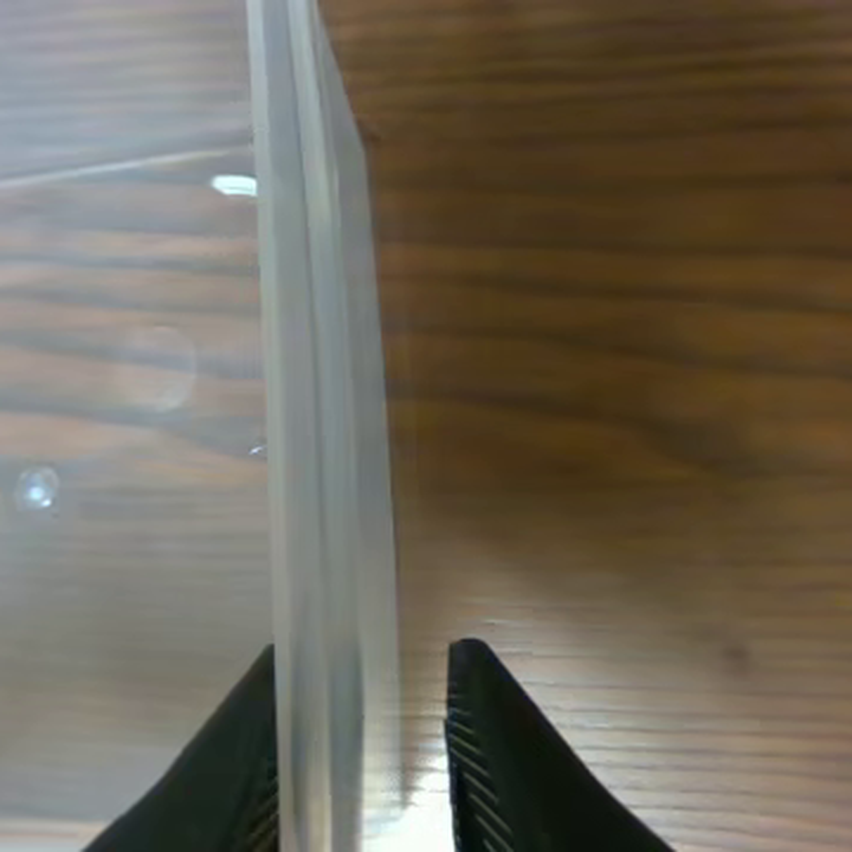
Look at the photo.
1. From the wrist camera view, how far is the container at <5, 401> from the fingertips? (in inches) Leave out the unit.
5.6
